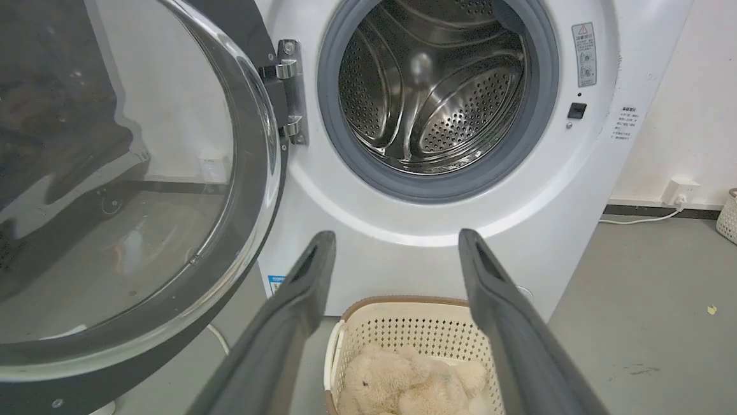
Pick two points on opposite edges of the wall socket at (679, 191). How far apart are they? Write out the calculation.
Physical span ≈ 11.4 cm
Endpoints: (671, 206), (688, 178)
Span in the image = sqrt((688 - 671)^2 + (206 - 178)^2) = 33 px
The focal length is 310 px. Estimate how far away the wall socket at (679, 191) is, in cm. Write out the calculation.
Depth = focal length * physical span / span in the image = 310 * 11.4 / 33 = 107.1 cm
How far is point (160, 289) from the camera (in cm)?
30.4
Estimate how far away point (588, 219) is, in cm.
52.8
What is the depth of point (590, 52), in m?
0.405
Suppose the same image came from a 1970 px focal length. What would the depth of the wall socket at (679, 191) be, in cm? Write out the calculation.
Depth = focal length * physical span / span in the image = 1970 * 11.4 / 33 = 680.5 cm
